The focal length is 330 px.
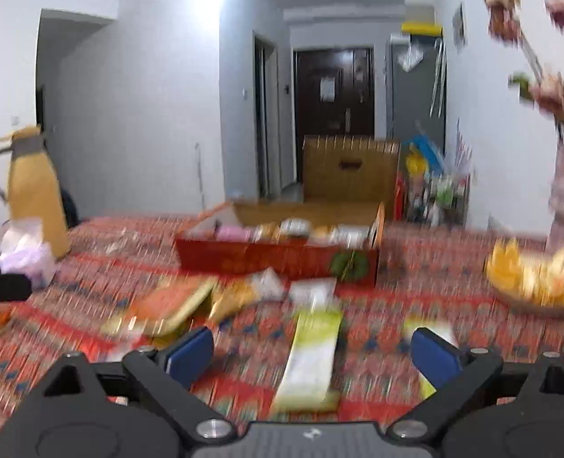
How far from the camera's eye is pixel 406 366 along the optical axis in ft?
0.975

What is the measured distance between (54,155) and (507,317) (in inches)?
190.51

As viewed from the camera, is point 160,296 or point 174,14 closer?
point 160,296

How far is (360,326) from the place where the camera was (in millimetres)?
372

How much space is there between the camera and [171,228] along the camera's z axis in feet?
2.611

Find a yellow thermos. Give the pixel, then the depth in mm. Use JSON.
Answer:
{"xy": [37, 194], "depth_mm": 587}

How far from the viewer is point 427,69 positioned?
257.2 cm

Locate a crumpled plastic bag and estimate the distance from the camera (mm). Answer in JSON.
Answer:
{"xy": [28, 257], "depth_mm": 490}

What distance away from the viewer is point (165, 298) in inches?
15.45

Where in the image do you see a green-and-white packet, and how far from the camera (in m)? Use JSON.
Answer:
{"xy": [313, 355], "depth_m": 0.299}

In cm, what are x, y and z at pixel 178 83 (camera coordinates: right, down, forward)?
(-99.5, -138.1, 284.2)

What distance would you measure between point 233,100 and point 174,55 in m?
0.756

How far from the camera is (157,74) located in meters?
2.875

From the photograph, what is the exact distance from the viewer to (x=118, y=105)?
3.111 metres

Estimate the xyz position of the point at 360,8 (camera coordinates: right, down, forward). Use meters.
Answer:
(0.983, -3.053, 3.752)

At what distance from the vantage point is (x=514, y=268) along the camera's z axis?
1.320ft

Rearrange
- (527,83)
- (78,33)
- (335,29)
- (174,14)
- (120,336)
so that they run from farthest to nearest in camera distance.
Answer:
(335,29)
(78,33)
(174,14)
(527,83)
(120,336)

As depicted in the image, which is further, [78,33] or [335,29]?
[335,29]

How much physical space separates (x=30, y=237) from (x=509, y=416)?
72.8cm

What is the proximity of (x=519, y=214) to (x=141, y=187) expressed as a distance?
332.9 centimetres
